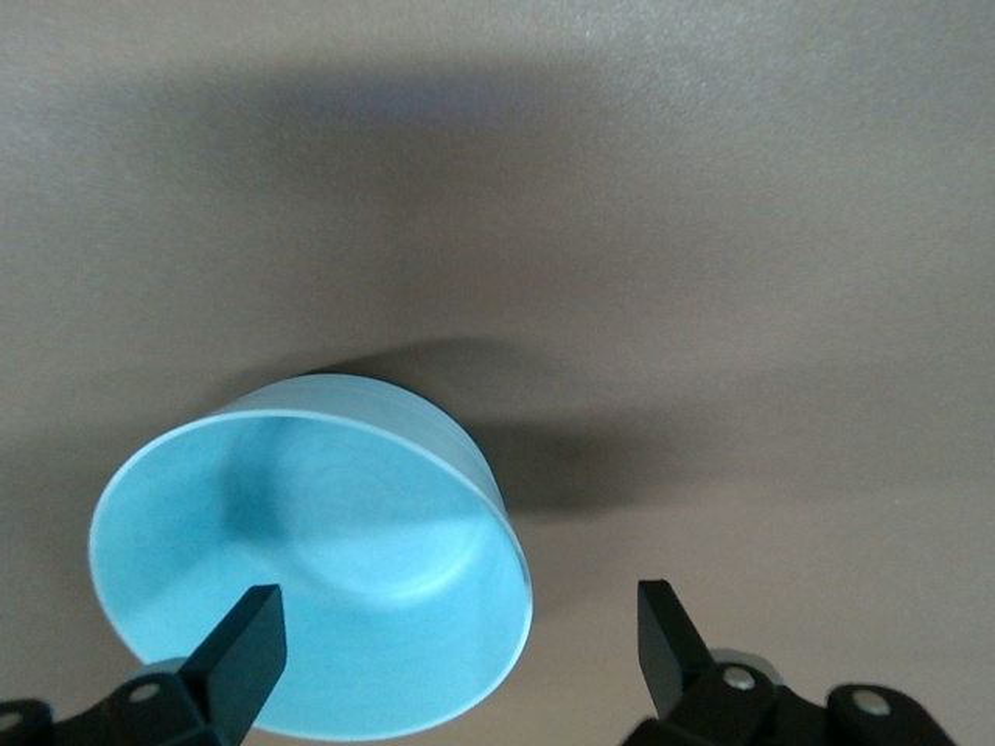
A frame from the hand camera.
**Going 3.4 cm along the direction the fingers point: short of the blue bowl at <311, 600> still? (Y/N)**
Y

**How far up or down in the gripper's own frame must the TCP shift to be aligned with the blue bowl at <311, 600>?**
down: 2.7 cm

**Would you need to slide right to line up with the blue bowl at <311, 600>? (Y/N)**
N

